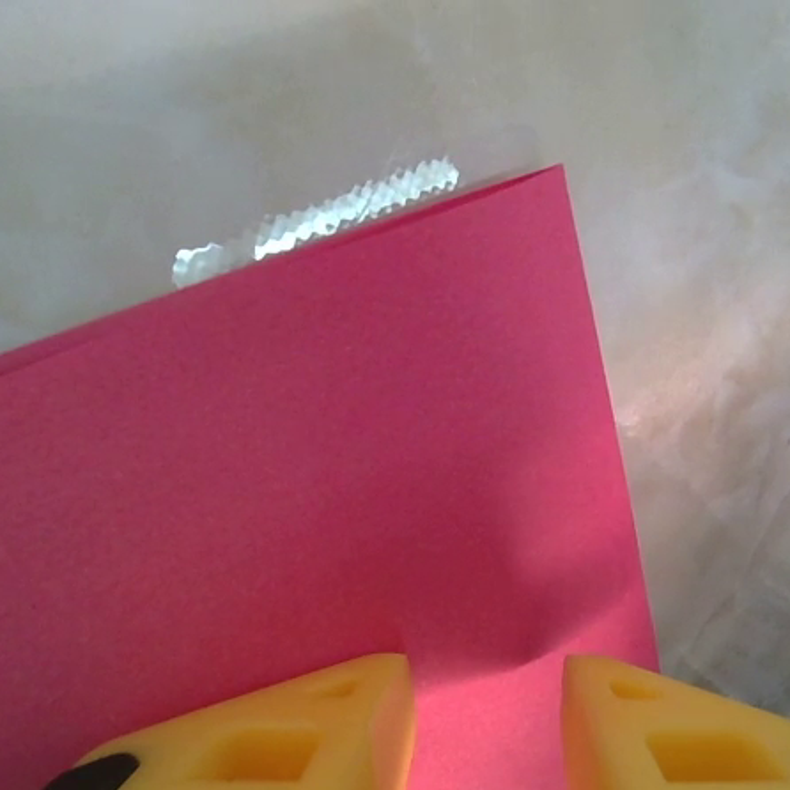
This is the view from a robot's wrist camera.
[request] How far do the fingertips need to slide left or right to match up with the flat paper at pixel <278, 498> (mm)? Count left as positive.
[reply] 23
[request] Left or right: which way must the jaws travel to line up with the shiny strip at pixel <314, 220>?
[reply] left
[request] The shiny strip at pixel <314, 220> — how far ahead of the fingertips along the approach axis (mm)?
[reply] 5
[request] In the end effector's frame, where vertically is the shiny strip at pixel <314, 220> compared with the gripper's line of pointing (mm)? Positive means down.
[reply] -60
